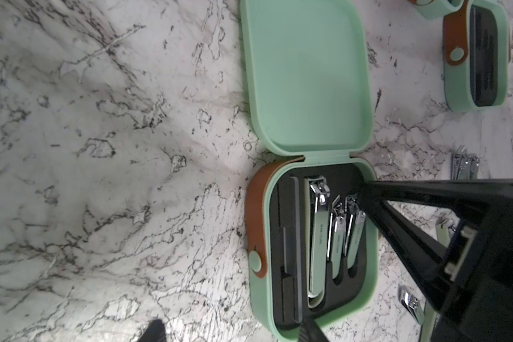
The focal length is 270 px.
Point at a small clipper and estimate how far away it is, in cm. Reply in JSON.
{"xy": [317, 222], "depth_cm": 17.8}
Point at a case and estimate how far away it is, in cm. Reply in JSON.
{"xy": [304, 32], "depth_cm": 18.2}
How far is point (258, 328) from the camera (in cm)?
17.6
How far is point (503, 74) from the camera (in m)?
0.308
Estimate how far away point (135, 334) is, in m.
0.138
